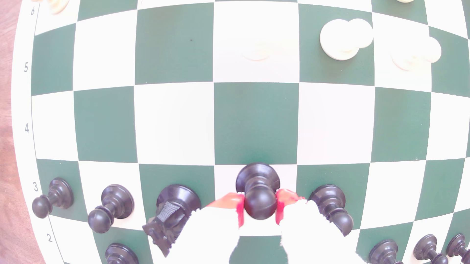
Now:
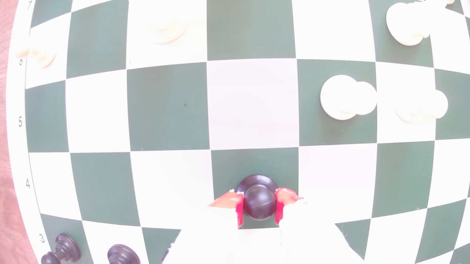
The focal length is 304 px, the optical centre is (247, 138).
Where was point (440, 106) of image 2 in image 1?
[434, 50]
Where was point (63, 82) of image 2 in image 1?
[74, 25]
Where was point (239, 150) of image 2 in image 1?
[241, 83]
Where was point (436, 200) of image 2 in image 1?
[434, 154]
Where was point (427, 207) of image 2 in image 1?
[426, 160]
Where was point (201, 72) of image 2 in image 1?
[209, 12]
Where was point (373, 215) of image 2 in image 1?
[372, 160]
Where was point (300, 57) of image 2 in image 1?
[301, 2]
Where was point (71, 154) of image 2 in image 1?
[74, 92]
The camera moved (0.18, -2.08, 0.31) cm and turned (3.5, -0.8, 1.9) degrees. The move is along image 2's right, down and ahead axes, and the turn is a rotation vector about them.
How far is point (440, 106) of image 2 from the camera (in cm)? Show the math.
Same point in image 1: (434, 50)
Lens distortion: too large to triangulate
Estimated depth ≈ 9.5 cm
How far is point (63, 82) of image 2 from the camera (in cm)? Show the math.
Same point in image 1: (74, 25)
Lens distortion: too large to triangulate
Estimated depth ≈ 12.4 cm
